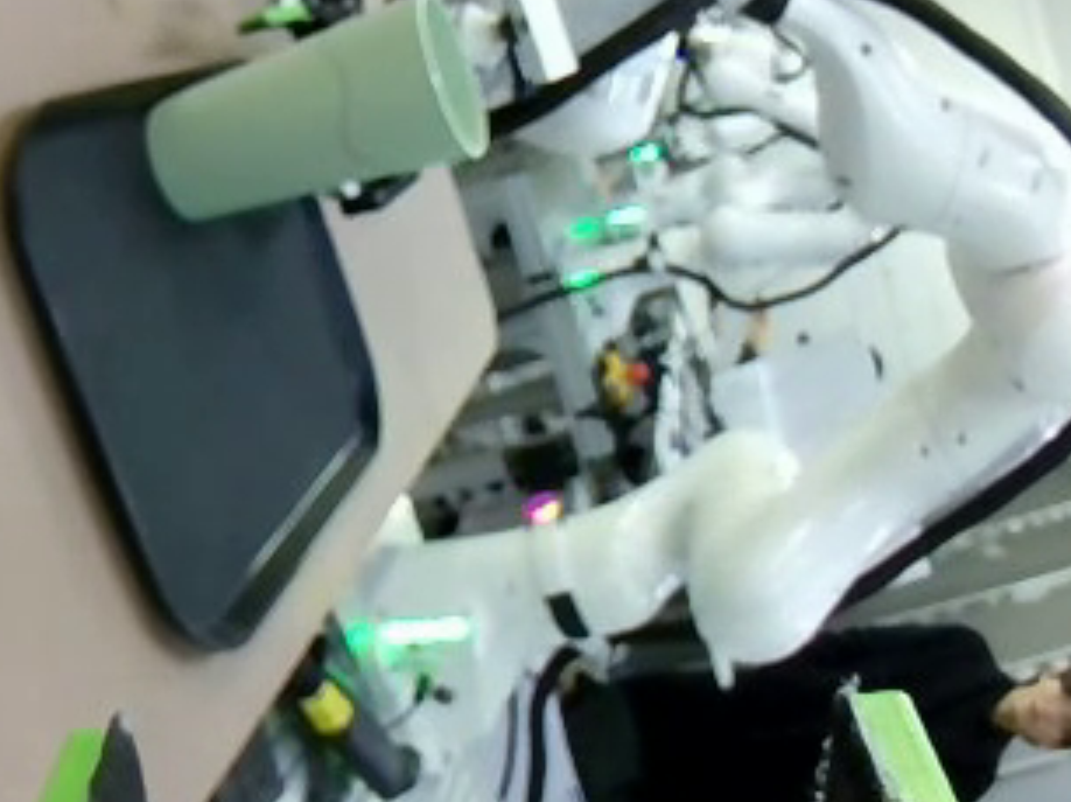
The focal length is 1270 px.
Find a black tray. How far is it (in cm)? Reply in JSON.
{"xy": [204, 341], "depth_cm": 65.0}
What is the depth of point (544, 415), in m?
2.698
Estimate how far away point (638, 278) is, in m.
2.574
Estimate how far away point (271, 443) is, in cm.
68.9
